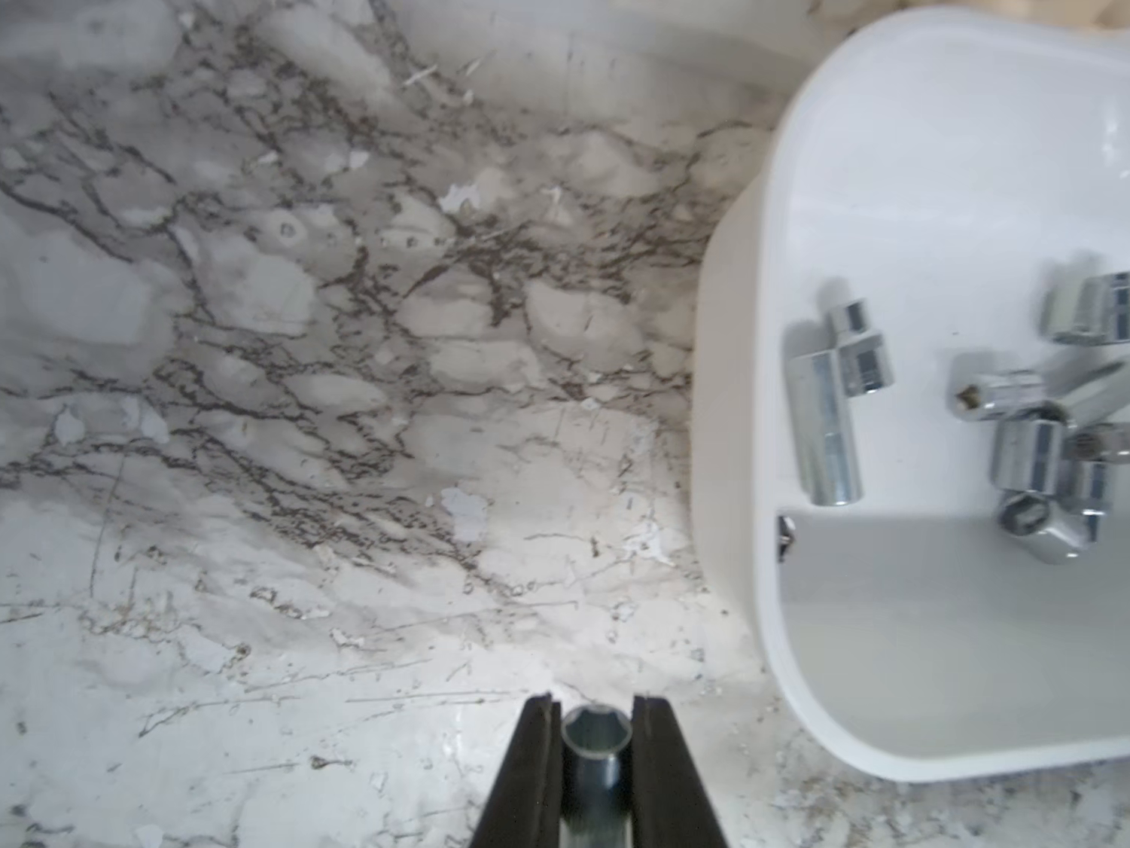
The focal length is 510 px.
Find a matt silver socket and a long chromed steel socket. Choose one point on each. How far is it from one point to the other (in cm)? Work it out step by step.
Matt silver socket: at (992, 396), depth ≈ 18.0 cm
Long chromed steel socket: at (811, 374), depth ≈ 17.2 cm
Difference across the image ≈ 6.8 cm
Depth difference = 18.0 - 17.2 = 0.8 cm
Straight-line distance = √(difference across the image² + depth difference²) = √(6.8² + 0.8²) = 6.8 cm
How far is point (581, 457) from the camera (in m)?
0.17
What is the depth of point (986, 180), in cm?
16.9
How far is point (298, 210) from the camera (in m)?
0.14
